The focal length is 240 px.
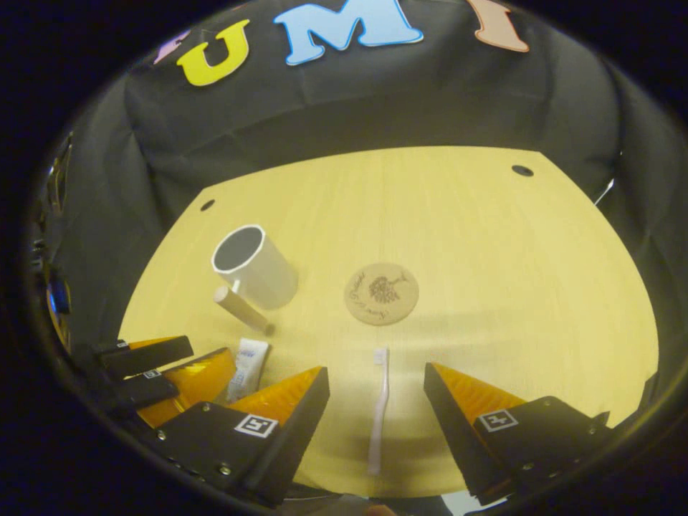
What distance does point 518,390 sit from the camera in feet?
0.43

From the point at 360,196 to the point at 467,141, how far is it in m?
0.38

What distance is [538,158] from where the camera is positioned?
0.39m

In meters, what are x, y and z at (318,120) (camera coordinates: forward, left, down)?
(0.533, 0.086, -0.436)

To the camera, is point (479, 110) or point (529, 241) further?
point (479, 110)

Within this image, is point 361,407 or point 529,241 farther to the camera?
point 529,241

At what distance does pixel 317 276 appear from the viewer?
0.28 metres

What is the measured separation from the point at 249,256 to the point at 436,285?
0.724 feet

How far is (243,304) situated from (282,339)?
72 millimetres

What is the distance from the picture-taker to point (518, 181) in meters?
0.33

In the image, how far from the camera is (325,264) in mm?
293

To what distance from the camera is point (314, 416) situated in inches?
3.98

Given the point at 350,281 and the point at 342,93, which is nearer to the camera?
the point at 350,281

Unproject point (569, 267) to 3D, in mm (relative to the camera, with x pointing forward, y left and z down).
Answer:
(191, -291, 11)

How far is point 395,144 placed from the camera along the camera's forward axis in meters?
0.55

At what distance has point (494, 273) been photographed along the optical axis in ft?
0.73

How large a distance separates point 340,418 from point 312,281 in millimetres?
180
